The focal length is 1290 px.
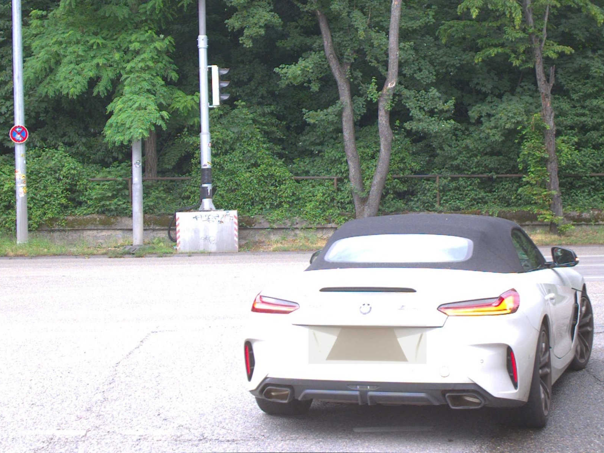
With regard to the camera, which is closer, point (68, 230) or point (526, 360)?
point (526, 360)

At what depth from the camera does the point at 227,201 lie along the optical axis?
3157 centimetres

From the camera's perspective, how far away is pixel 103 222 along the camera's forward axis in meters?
31.3

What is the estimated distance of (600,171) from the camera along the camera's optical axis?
31.9 m

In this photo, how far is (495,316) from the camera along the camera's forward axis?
7352mm

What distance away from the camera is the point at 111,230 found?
102ft

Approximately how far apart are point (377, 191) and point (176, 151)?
6.10 metres

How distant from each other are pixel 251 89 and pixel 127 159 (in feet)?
12.4

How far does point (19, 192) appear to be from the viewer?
1237 inches

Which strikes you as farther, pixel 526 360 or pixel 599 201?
pixel 599 201

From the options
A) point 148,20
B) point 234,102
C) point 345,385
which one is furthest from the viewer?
point 234,102

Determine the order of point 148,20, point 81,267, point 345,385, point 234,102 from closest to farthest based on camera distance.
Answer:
point 345,385, point 81,267, point 148,20, point 234,102

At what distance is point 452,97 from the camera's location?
106ft

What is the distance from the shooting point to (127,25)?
105 feet

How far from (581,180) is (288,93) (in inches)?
312

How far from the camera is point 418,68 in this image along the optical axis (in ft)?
103

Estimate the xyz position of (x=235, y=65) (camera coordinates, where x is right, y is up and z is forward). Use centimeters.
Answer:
(-178, 431, 3481)

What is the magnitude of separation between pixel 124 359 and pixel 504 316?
198 inches

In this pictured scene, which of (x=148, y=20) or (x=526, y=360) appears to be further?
(x=148, y=20)

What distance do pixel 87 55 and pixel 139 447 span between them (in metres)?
24.4

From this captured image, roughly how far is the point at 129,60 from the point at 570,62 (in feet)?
36.5

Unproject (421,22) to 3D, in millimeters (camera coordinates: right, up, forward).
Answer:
(2926, 4959, 31575)

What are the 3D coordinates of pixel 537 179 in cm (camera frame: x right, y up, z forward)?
(553, 109, 3039)
